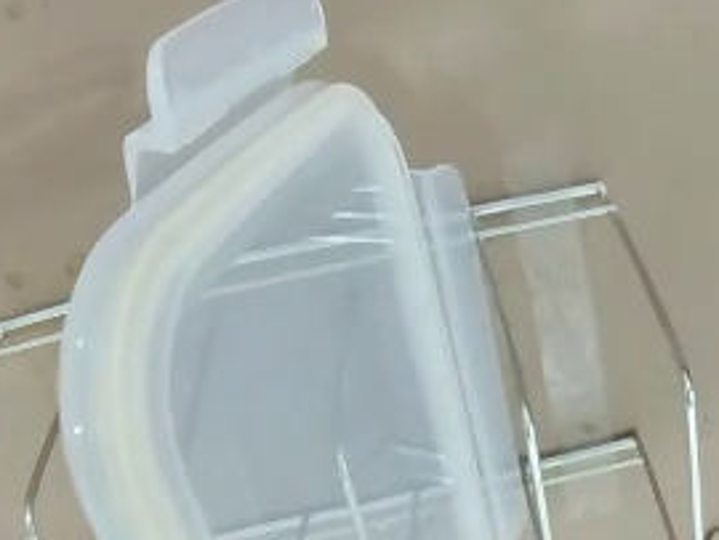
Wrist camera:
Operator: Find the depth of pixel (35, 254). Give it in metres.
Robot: about 0.285 metres
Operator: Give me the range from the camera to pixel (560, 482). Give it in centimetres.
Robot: about 29.3 centimetres
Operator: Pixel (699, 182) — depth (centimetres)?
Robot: about 25.8 centimetres
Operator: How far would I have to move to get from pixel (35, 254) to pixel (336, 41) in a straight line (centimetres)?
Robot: about 11.1 centimetres
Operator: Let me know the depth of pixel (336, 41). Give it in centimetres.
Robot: about 25.6 centimetres
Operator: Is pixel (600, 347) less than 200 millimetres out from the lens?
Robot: no
